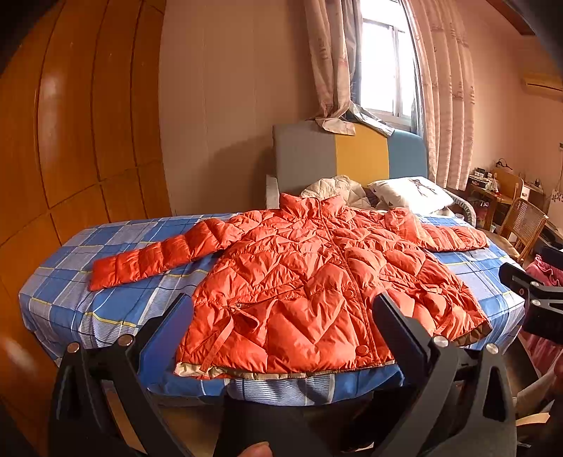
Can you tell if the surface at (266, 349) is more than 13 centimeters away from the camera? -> yep
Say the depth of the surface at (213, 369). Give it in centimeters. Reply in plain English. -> From where the picture was taken, the surface at (213, 369) is about 23.8 centimeters away.
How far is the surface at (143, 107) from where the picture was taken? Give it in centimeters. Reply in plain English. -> In this image, the depth of the surface at (143, 107) is roughly 112.7 centimeters.
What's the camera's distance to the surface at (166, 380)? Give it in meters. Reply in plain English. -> The surface at (166, 380) lies at roughly 0.234 meters from the camera.
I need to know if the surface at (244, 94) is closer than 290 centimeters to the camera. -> yep
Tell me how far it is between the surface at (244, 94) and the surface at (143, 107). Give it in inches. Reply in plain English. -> The distance separating the surface at (244, 94) and the surface at (143, 107) is roughly 29.9 inches.
